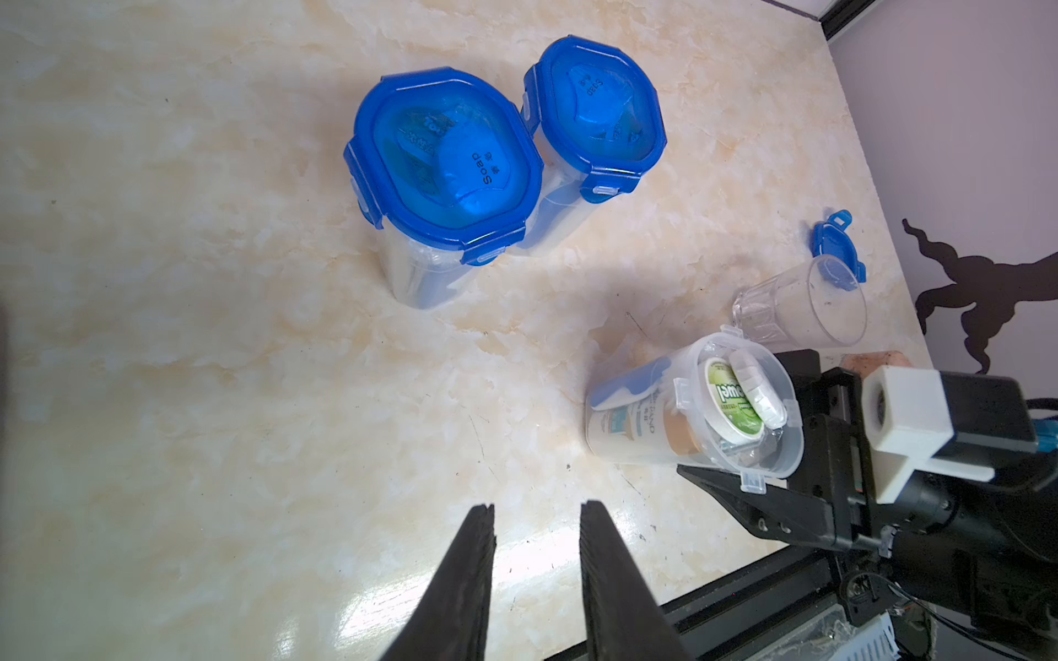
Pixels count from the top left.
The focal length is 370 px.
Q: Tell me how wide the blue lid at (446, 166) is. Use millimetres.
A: 84 millimetres
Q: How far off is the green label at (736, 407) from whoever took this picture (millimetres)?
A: 205 millimetres
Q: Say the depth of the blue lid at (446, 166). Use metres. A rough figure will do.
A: 0.17 metres
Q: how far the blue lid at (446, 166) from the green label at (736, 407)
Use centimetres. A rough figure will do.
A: 19 centimetres
